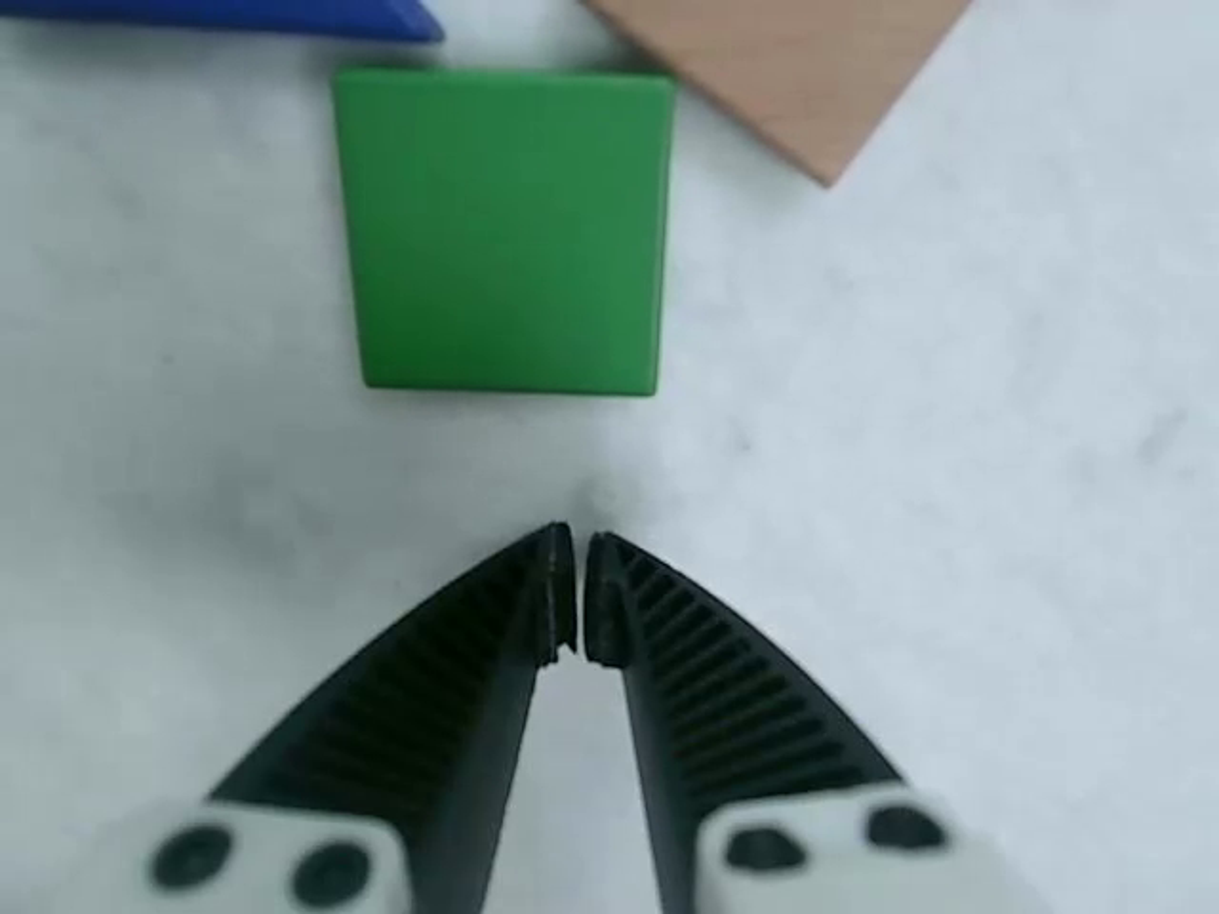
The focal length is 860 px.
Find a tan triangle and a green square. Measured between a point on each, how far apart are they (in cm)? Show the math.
Tan triangle: at (810, 71), depth: about 8.9 cm
Green square: at (505, 195), depth: about 9.5 cm
Gap across the image: about 3.4 cm
Depth gap = 9.5 - 8.9 = 0.6 cm
Straight-line distance = sqrt(gap across the image^2 + depth gap^2) = sqrt(3.4^2 + 0.6^2) = 3.5 cm
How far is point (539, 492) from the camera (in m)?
0.117
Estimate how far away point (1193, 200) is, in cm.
9.9
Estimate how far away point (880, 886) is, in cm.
7.0
